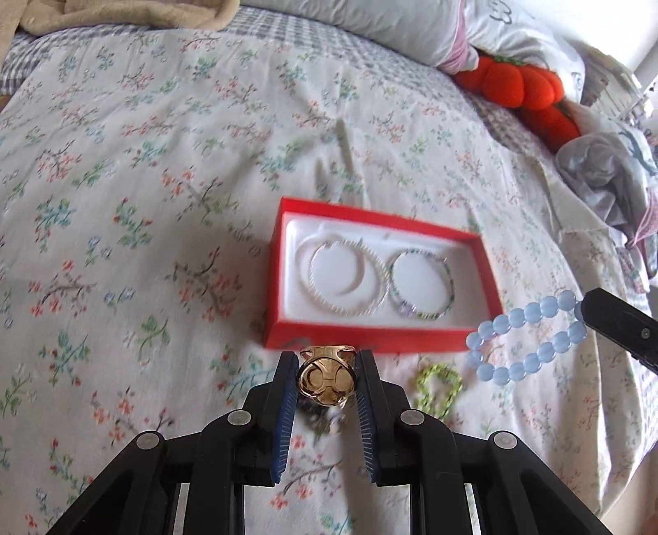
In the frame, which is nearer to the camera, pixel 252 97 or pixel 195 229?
pixel 195 229

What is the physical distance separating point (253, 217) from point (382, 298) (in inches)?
5.02

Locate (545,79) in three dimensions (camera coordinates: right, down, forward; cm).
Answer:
(61.6, -56.5, 55.6)

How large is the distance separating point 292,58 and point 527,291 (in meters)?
0.466

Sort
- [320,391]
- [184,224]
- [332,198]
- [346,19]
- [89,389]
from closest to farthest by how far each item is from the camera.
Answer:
[320,391]
[89,389]
[184,224]
[332,198]
[346,19]

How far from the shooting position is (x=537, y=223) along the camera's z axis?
1.520 ft

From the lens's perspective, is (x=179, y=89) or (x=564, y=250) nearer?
(x=179, y=89)

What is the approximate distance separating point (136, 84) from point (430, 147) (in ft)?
1.527

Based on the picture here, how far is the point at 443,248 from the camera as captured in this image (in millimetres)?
252

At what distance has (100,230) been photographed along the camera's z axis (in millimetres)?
194

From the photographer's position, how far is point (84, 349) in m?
0.153

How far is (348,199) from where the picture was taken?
0.297 m

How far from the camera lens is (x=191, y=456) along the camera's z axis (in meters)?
0.062

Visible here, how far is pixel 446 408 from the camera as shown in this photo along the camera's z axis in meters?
0.226

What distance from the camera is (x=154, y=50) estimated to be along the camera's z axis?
298 millimetres

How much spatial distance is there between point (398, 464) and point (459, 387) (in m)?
0.209

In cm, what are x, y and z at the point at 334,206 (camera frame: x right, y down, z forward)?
(0.3, -5.1, 21.6)
